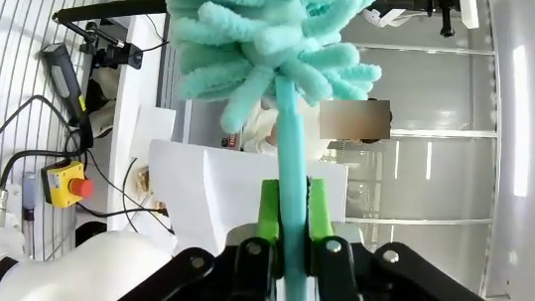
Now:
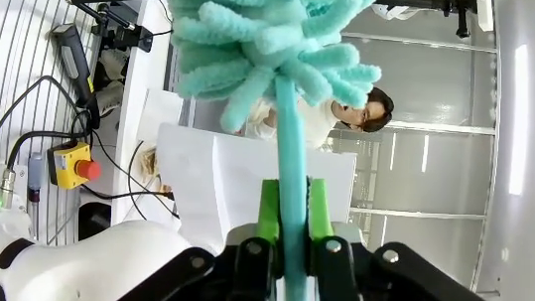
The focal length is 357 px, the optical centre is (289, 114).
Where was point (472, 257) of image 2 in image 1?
[480, 262]
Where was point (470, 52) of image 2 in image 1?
[468, 56]
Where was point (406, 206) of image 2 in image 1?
[411, 214]
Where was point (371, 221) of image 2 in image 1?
[378, 230]
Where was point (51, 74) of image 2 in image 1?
[42, 93]
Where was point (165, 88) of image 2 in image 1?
[157, 105]
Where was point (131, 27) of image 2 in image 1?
[120, 44]
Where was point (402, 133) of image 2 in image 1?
[404, 141]
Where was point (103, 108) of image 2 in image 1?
[100, 128]
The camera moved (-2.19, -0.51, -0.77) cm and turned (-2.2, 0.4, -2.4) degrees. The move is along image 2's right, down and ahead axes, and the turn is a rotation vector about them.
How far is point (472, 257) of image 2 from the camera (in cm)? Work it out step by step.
In image 1: (480, 262)
Lens distortion: too large to triangulate
Estimated depth ≈ 249.2 cm
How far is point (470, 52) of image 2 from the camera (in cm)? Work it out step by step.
In image 1: (468, 56)
Lens distortion: too large to triangulate
Estimated depth ≈ 260.8 cm
